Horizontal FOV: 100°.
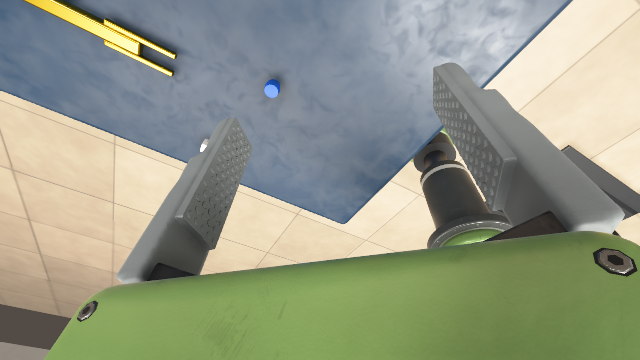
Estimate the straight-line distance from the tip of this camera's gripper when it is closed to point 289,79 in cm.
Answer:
28.5

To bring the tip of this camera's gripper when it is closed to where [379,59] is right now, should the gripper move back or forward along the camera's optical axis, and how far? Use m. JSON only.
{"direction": "forward", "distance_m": 0.232}

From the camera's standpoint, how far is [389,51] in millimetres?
366

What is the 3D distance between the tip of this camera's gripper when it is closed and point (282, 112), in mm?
311

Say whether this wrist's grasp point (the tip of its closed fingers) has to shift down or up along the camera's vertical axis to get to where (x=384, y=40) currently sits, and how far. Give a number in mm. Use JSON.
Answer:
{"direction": "up", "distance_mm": 150}

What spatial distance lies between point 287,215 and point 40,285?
10.388 feet

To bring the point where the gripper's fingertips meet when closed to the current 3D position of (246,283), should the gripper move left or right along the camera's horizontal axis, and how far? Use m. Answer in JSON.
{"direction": "left", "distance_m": 0.020}

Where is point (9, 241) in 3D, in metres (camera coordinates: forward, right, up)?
(2.369, -2.752, -0.545)

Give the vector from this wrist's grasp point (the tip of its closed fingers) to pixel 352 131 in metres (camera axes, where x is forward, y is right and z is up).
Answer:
(0.312, 0.049, 0.046)

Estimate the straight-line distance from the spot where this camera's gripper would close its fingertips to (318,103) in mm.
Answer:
293

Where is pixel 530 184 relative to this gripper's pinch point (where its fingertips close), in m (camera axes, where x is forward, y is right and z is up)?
(-0.074, 0.047, -0.037)

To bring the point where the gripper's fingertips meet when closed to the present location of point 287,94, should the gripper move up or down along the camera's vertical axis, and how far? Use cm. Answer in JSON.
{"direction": "up", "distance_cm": 9.7}

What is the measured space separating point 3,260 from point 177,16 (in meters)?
3.816

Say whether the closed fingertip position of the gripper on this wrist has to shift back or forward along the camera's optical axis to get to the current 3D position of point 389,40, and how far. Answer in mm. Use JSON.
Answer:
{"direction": "forward", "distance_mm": 215}

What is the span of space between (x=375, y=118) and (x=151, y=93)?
35.9 cm

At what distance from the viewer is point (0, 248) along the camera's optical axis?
2.459m

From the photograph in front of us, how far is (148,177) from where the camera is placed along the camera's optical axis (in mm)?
1755

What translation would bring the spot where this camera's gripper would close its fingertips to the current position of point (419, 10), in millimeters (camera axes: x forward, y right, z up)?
(190, 117, 175)

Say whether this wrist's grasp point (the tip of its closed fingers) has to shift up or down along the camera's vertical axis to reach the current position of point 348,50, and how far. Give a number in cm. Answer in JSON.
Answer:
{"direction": "up", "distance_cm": 14.2}

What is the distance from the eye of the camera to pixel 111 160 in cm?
166.9
